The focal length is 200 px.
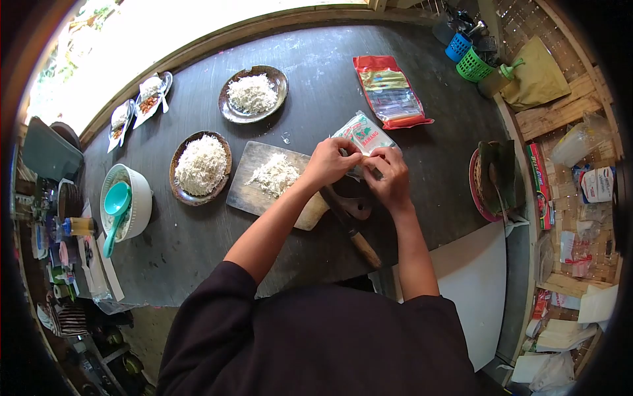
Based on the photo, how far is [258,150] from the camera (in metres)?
0.439

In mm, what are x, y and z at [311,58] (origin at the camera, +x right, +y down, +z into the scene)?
(-22, -424, 472)

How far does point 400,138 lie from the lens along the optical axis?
472 mm

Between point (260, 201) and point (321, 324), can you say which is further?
point (260, 201)

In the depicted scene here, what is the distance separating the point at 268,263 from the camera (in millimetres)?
336

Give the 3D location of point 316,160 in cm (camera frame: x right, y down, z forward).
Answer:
(-0.5, -7.9, 35.1)

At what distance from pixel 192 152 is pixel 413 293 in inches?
23.34

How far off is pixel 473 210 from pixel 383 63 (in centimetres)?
49.6

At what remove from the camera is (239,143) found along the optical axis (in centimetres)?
45.1

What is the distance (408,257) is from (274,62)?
0.613m

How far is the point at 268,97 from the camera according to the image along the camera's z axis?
0.437 m

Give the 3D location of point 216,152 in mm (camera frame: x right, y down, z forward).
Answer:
(-238, -124, 416)

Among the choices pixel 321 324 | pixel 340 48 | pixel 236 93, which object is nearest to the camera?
pixel 321 324

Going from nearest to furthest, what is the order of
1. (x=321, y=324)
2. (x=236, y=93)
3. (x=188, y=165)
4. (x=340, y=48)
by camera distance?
(x=321, y=324)
(x=188, y=165)
(x=236, y=93)
(x=340, y=48)

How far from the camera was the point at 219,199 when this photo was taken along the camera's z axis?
43.5cm

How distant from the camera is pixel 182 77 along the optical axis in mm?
465

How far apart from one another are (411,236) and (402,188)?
0.316 feet

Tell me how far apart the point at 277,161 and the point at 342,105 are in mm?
220

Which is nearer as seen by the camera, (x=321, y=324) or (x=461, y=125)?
(x=321, y=324)

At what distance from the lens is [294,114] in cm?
46.0

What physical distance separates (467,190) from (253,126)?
1.984 ft

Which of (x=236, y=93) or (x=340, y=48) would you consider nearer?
(x=236, y=93)

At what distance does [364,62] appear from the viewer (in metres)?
0.448
